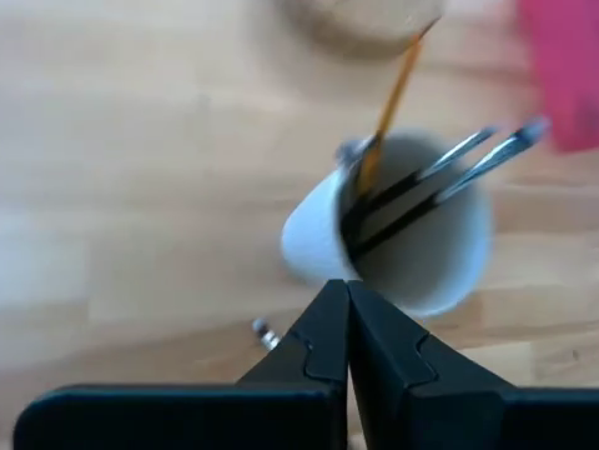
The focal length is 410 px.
### What is the range offset of pixel [590, 170] behind pixel [255, 293]? Answer in a sentence.
Measured from the camera, pixel [590, 170] sits behind pixel [255, 293] by 11.8 cm.

### What is the range offset of pixel [523, 54] behind pixel [51, 273]? Answer in a sentence.
Measured from the camera, pixel [523, 54] sits behind pixel [51, 273] by 13.7 cm.

### What is the range offset of pixel [246, 75] behind pixel [387, 411]? Answer in a sentence.
Measured from the camera, pixel [246, 75] sits behind pixel [387, 411] by 20.6 cm.

